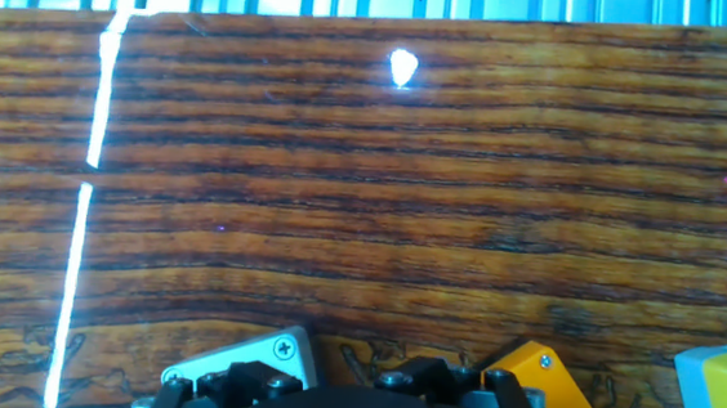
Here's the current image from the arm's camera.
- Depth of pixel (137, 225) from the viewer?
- 0.398 metres or so.
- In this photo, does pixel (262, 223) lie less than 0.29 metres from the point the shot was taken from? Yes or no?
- no
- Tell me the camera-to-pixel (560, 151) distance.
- 0.398 metres, roughly.
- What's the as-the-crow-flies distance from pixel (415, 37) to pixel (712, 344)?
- Close to 0.280 metres.
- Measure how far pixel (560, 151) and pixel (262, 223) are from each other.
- Around 0.208 metres.
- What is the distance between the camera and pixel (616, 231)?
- I'd say 0.390 metres.
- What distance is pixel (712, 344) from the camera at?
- Somewhere near 0.380 metres.
